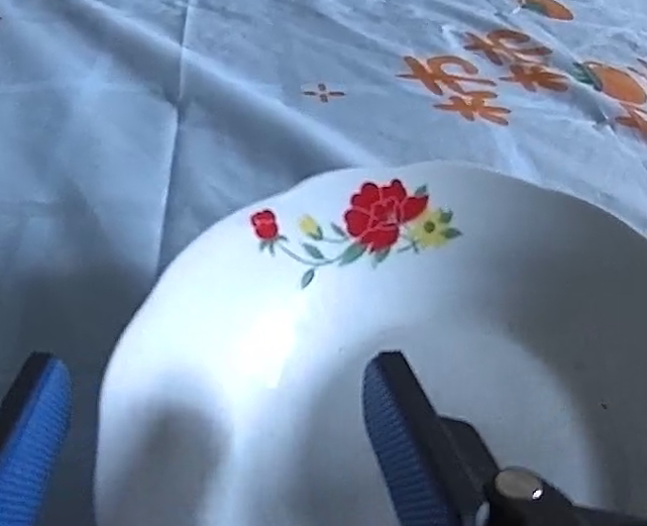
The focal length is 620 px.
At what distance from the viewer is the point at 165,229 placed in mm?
225

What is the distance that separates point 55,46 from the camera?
0.334m

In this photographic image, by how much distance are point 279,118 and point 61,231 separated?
12.1cm

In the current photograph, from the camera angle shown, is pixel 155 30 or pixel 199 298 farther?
pixel 155 30

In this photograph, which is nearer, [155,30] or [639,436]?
[639,436]

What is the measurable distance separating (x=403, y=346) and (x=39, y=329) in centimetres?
11.3

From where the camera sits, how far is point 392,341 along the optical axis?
6.92 inches

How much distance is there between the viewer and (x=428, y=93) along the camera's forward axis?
12.94 inches

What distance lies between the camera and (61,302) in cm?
19.3

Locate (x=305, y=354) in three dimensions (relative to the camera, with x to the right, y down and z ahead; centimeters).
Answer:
(-0.5, 2.5, 16.4)

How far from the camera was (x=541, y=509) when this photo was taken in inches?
3.04

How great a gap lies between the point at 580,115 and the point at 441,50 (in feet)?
0.326

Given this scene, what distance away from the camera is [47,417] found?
101 mm

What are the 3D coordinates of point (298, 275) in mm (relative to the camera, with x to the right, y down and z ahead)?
(-7, 3, 169)

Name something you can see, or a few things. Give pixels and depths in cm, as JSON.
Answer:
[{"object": "white plate", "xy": [484, 315], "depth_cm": 18.5}]

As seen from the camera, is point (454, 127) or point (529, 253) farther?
point (454, 127)

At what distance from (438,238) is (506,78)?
0.705 feet

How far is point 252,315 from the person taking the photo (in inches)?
6.23
